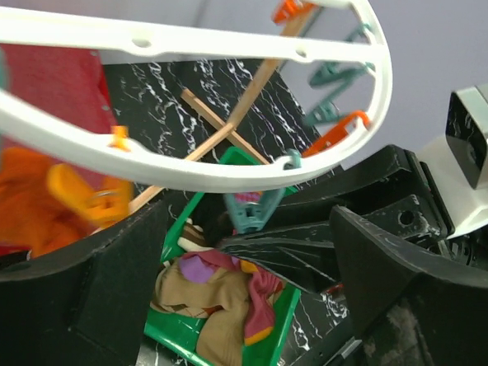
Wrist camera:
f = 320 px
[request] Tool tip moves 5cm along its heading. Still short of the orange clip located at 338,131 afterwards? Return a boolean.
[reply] true
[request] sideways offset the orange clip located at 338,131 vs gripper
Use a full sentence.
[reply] With respect to the gripper tips, the lateral displacement of the orange clip located at 338,131 is 5.6cm right.
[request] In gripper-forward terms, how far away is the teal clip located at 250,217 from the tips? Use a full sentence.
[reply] Along the tool axis, the teal clip located at 250,217 sits beyond the tool tip by 2.4cm.
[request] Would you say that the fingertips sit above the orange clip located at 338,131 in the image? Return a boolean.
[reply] False.
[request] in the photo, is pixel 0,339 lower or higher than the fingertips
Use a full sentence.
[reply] Pixel 0,339 is lower in the photo.
